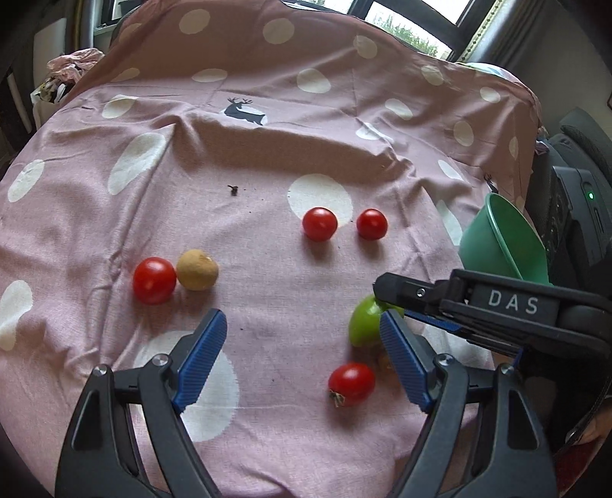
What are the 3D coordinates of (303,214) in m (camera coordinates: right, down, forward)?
(-0.003, -0.032, 0.207)

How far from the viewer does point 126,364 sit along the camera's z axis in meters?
0.091

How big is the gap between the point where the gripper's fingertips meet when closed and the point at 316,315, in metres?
0.031

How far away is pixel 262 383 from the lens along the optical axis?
12.2 cm

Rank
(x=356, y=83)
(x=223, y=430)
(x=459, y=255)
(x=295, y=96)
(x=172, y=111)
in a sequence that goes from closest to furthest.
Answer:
(x=223, y=430), (x=172, y=111), (x=459, y=255), (x=295, y=96), (x=356, y=83)

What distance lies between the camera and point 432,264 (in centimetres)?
19.4

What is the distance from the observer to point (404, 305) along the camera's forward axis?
0.124 metres

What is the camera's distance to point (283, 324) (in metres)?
0.147

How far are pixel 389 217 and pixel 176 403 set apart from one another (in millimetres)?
236

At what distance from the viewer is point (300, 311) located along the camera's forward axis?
0.515 feet

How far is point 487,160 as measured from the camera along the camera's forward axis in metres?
0.437

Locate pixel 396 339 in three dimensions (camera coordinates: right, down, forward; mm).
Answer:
(40, 40, 94)

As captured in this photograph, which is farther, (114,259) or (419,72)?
(419,72)

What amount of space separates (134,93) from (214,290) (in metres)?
0.366

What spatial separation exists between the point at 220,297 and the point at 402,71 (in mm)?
611

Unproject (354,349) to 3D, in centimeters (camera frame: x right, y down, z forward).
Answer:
(3.3, 6.8, 15.0)

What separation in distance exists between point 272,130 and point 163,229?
141 mm

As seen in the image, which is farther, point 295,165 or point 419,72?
point 419,72

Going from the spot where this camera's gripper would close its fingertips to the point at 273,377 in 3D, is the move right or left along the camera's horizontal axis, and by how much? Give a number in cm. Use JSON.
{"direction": "left", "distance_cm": 2.0}

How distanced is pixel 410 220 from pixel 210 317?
210mm

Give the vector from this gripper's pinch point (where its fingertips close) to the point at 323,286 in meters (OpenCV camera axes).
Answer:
(0.012, -0.008, 0.042)

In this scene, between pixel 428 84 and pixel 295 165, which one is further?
pixel 428 84

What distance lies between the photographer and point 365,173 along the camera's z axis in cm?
25.3

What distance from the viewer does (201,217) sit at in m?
0.173

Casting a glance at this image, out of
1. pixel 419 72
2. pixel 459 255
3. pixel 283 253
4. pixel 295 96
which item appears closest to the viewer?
pixel 283 253

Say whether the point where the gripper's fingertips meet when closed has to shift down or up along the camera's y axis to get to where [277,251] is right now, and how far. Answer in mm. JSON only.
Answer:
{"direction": "up", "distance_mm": 34}

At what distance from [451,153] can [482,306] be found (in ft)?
1.737
